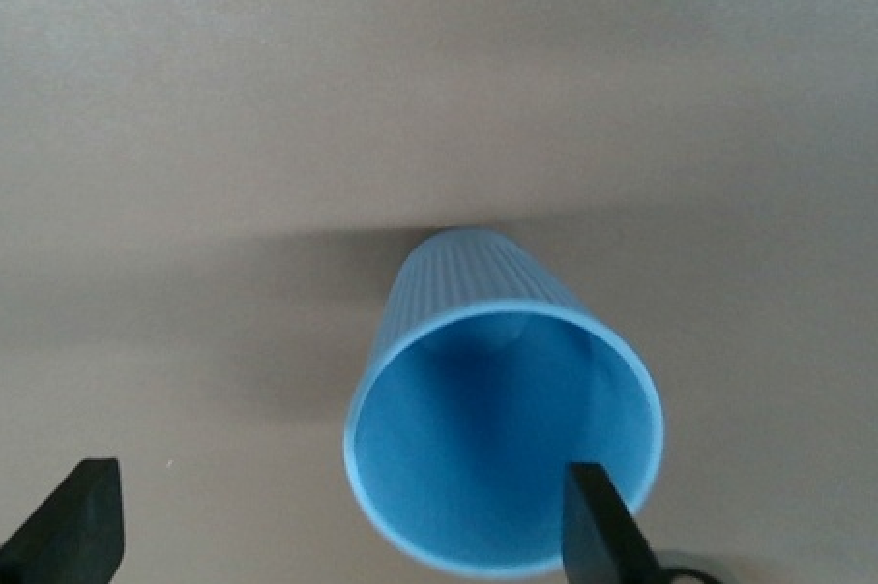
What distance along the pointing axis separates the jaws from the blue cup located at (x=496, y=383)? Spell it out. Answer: one hundred twenty millimetres
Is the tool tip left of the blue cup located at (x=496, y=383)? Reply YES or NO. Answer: YES
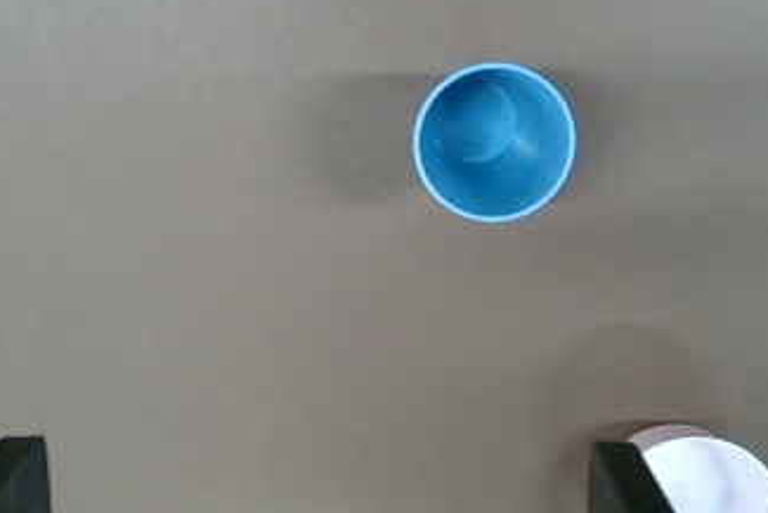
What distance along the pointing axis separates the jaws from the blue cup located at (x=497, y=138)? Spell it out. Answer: four hundred seventeen millimetres
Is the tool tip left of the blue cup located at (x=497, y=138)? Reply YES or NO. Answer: YES
